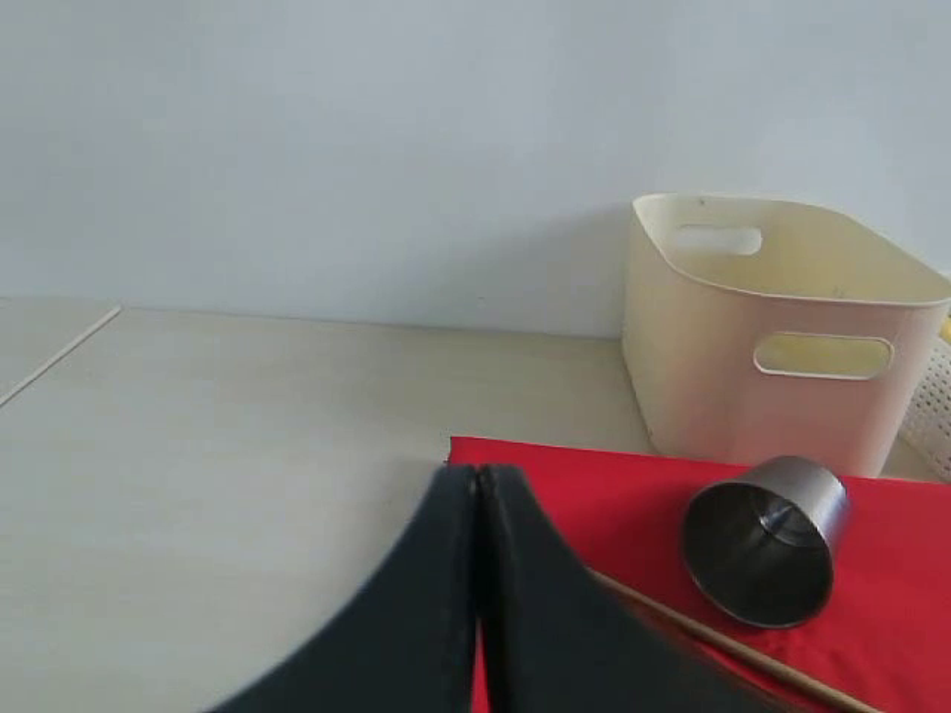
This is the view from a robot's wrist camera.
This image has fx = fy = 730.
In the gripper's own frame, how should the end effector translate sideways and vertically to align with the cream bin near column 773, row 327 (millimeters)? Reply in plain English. Move the gripper 173 millimeters right and 80 millimeters down.
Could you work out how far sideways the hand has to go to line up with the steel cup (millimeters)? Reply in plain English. 163 millimeters right, approximately.
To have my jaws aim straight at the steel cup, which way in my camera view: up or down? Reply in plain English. Camera frame says down.
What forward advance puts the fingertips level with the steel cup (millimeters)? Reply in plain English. 246 millimeters along the approach axis.
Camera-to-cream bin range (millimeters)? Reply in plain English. Estimated at 427 millimeters.
